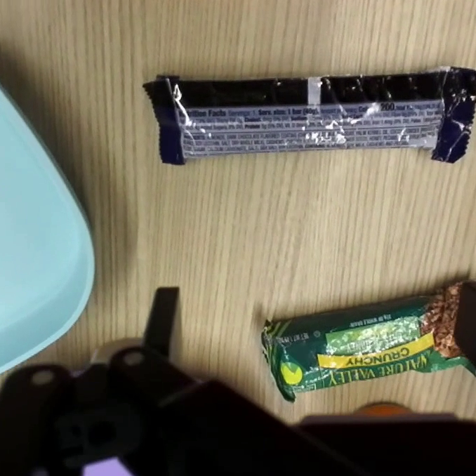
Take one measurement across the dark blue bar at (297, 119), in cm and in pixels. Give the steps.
Physical size ≈ 15.9 cm
Edge pixels: (158, 123), (474, 114)
Size in pixels = √((474 - 158)² + (123 - 114)²) = 316 px
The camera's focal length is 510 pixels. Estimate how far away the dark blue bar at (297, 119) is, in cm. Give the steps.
Depth = focal length × physical size / size in pixels = 510 × 15.9 / 316 = 25.7 cm
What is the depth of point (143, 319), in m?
0.313
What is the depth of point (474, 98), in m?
0.250
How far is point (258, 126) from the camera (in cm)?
25.3
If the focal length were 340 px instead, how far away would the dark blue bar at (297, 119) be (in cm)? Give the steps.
Depth = focal length × physical size / size in pixels = 340 × 15.9 / 316 = 17.1 cm
